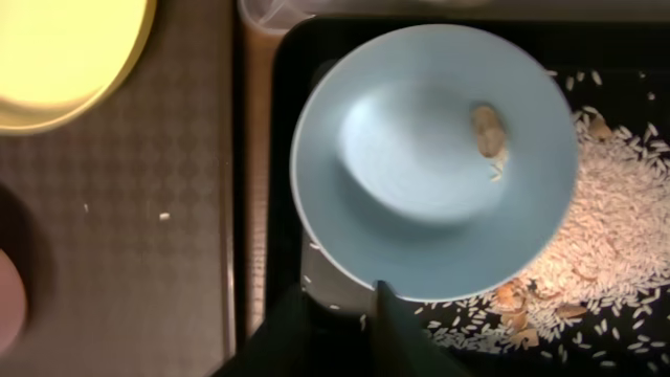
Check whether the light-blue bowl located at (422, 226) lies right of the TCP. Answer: yes
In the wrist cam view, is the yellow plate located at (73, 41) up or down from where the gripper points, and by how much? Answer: up: 67 millimeters
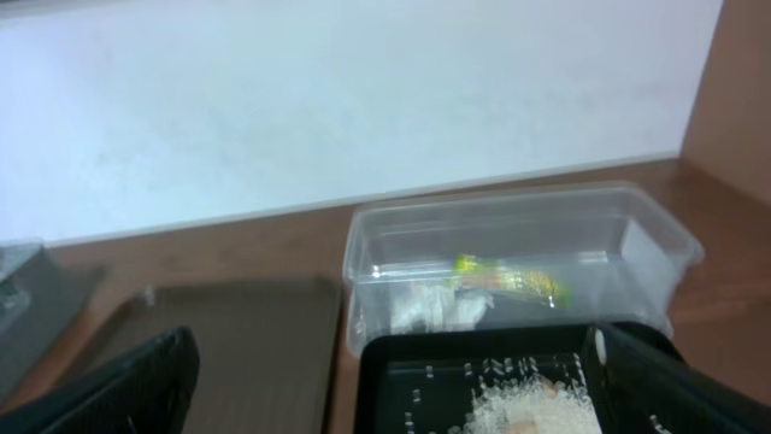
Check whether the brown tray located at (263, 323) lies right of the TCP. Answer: no
